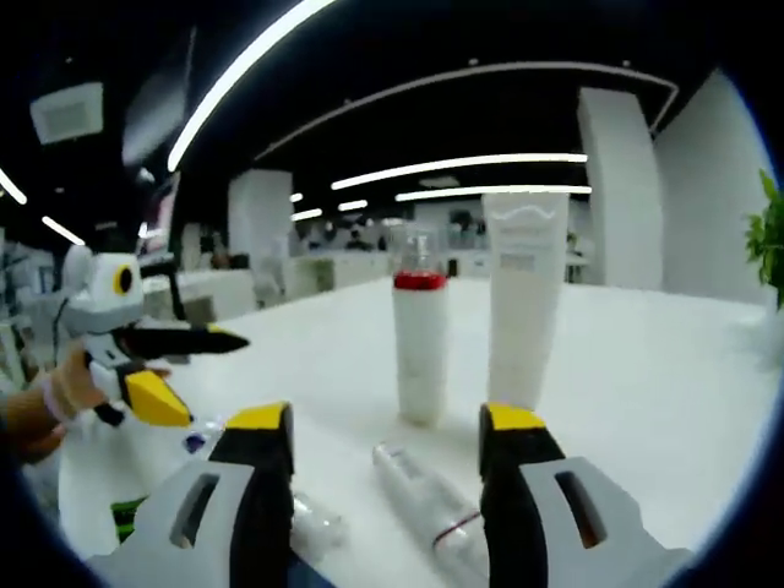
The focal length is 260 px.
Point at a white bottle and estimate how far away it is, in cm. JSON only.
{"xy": [420, 300], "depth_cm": 18.4}
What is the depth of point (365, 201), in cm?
498.1
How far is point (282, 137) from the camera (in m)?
3.196
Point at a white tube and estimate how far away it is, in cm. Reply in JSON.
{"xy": [527, 223], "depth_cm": 14.1}
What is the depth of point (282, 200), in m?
4.367
